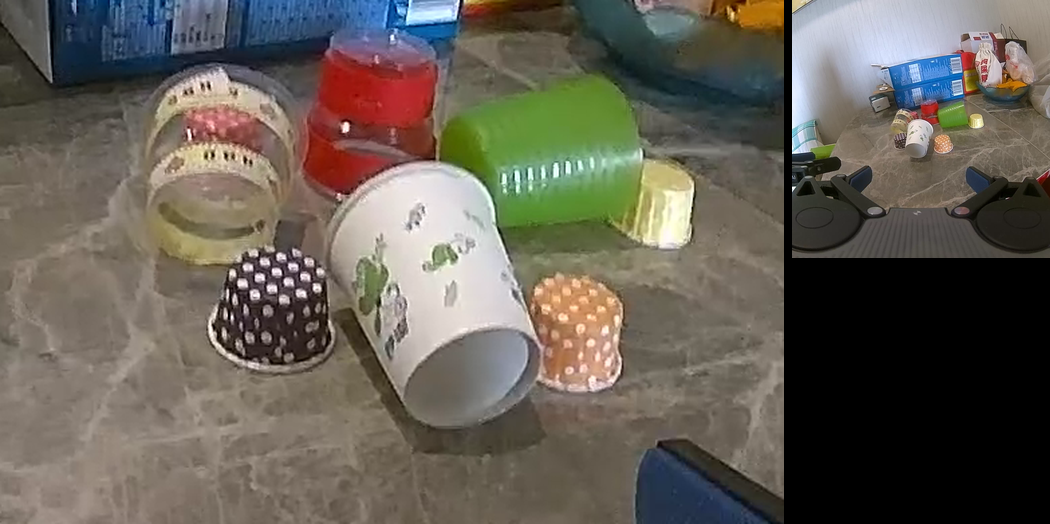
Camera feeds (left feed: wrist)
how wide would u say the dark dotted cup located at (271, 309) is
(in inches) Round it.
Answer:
About 2 inches across.
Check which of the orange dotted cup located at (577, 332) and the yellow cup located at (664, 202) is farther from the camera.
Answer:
Farther: the yellow cup
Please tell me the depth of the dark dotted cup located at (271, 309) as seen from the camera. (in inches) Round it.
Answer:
That's 15 inches.
